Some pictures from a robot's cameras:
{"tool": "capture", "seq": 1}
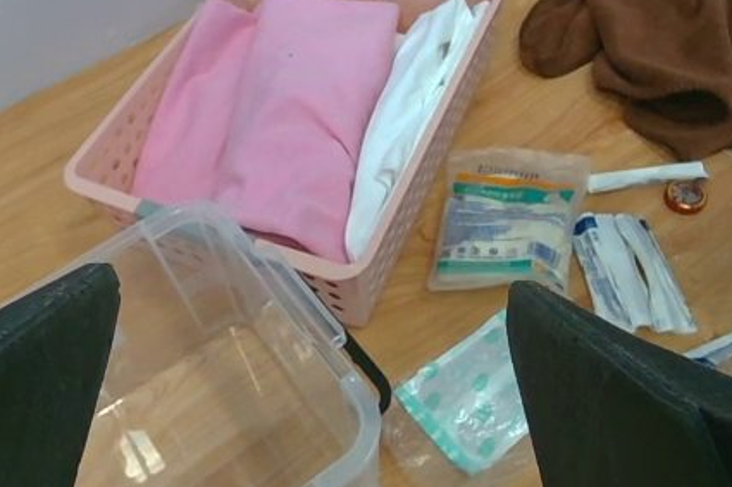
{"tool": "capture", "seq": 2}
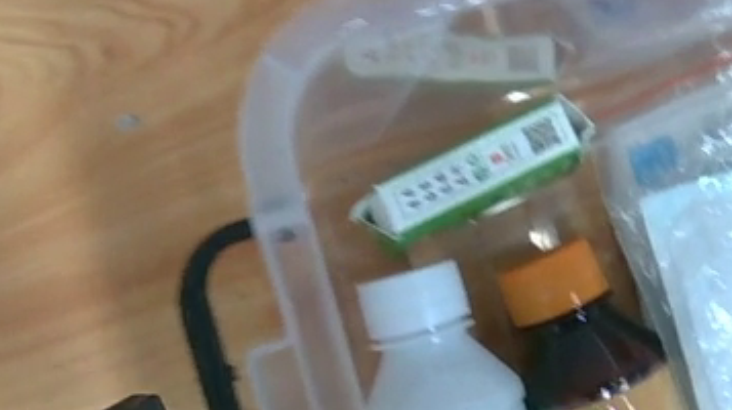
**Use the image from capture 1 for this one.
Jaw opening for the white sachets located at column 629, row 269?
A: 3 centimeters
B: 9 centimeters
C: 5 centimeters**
C

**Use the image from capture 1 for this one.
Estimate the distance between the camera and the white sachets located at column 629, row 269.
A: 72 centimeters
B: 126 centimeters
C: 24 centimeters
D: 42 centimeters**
D

